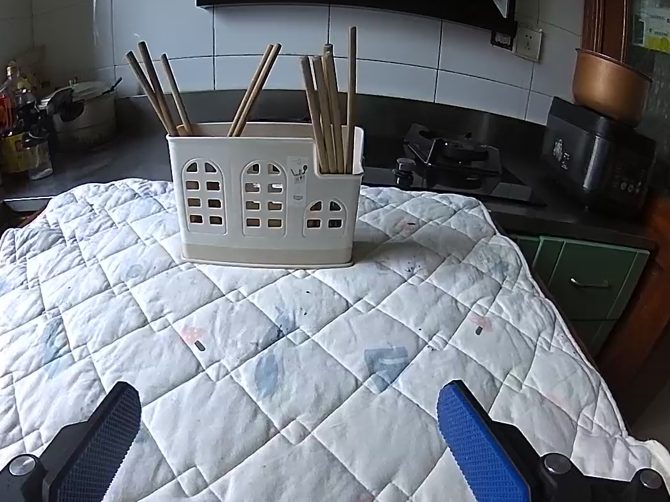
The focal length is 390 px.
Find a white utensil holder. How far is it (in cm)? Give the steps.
Pixel: (254, 199)
Endpoints: (176, 190), (358, 198)
Span in the image = sqrt((358 - 176)**2 + (198 - 190)**2) = 182 px
Physical span ~ 18.7 cm
Depth = focal length * physical span / span in the image = 390 * 18.7 / 182 = 40.1 cm
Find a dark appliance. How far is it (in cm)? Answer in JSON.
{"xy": [598, 157], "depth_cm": 62.3}
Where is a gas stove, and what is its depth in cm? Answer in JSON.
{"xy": [438, 163], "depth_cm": 80.9}
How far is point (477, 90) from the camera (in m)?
0.971
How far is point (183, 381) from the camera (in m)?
0.284
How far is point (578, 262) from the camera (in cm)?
67.1
